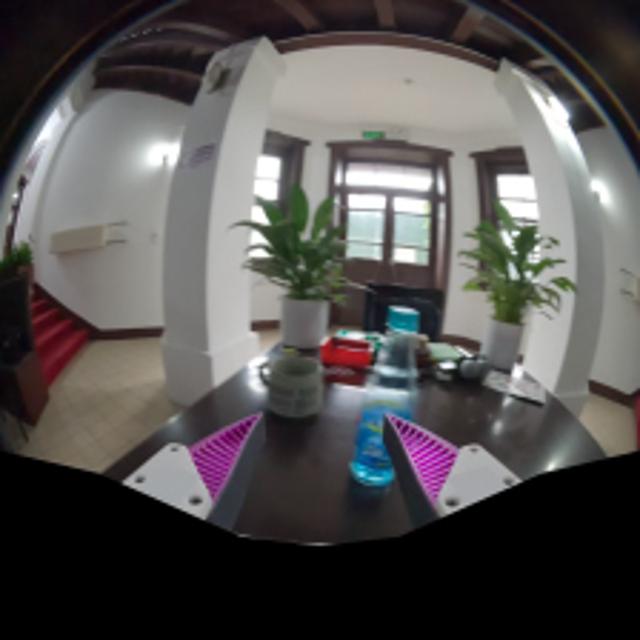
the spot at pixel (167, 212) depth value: 1.25 m
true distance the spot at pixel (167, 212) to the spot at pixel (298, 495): 1.63 m
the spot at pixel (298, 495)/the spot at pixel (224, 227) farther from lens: the spot at pixel (224, 227)
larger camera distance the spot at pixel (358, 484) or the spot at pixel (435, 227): the spot at pixel (435, 227)
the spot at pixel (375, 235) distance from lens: 3.59 m
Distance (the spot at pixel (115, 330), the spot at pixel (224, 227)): 2.45 m
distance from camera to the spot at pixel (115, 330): 2.38 m
